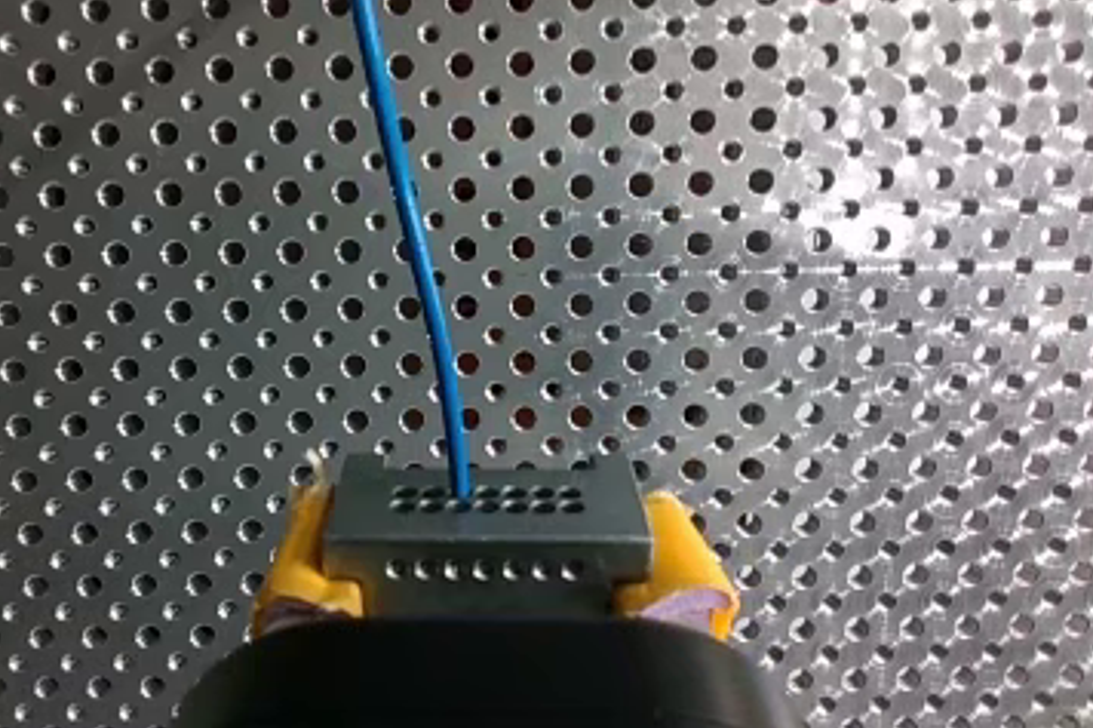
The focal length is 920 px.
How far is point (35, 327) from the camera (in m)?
0.325
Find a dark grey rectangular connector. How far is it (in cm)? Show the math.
Location: (526, 551)
Edge pixels: (326, 535), (649, 539)
Span in pixels = √((649 - 326)² + (539 - 535)²) = 323 px
Real span ≈ 4.0 cm
Depth = focal length · real span / span in pixels = 920 · 4.0 / 323 = 11.4 cm
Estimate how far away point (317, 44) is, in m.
0.307
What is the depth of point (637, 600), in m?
0.115
